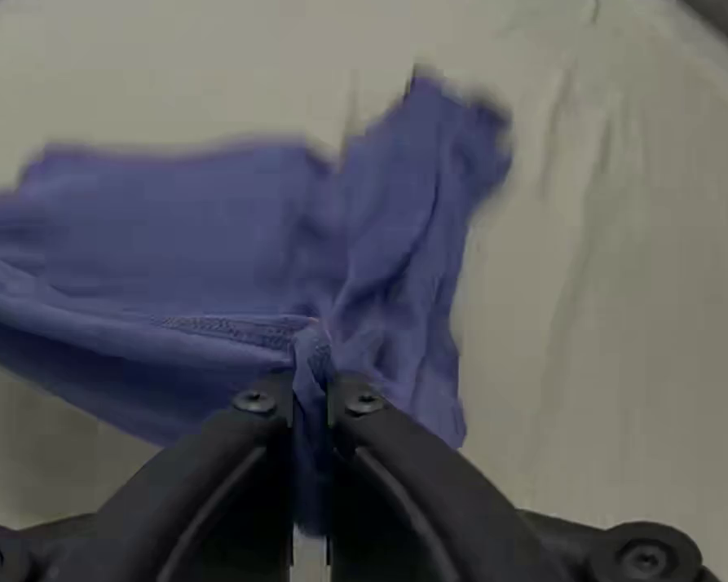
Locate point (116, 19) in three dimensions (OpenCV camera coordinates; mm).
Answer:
(-466, -495, 676)

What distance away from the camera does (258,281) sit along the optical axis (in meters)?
0.308

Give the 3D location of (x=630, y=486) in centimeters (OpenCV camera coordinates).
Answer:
(16.4, 12.9, 24.9)

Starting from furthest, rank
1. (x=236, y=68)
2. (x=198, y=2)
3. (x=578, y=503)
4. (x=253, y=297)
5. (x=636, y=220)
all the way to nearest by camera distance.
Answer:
(x=198, y=2) → (x=236, y=68) → (x=636, y=220) → (x=253, y=297) → (x=578, y=503)

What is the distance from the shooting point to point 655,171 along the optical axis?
1.430 feet

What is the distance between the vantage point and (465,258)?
0.357 meters

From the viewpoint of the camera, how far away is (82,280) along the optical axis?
0.935 ft

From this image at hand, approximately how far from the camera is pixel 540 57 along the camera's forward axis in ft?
1.947

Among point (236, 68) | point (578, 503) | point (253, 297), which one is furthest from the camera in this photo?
point (236, 68)

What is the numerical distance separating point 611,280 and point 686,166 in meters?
0.234

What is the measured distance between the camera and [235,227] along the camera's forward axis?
33.2 cm

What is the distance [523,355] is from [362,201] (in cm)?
16.7

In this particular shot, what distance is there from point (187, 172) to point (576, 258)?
1.092 ft

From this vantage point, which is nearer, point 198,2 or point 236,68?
point 236,68

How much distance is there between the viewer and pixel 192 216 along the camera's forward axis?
13.13 inches

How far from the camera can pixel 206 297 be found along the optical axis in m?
0.296

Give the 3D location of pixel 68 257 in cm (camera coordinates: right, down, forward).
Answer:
(-21.3, -1.5, 29.2)

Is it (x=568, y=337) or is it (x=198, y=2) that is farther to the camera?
(x=198, y=2)

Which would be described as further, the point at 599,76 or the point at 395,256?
the point at 599,76

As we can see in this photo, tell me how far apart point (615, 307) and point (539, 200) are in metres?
0.125

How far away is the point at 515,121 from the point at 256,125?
290mm

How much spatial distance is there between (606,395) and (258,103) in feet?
1.467

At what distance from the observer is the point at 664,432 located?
26.9cm
